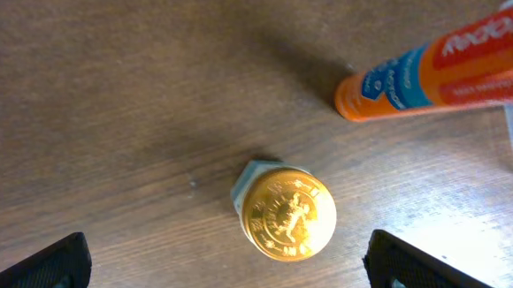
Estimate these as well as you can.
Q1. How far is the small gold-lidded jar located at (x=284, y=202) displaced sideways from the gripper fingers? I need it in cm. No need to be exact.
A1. Right: 2 cm.

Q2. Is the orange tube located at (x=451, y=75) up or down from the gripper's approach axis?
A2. Up.

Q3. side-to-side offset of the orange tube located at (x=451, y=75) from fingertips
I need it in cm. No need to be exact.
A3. Right: 7 cm.

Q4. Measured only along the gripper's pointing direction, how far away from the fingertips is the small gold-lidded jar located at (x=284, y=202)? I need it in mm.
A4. Approximately 26 mm.

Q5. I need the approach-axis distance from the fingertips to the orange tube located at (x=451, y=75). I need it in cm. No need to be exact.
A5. Approximately 2 cm.

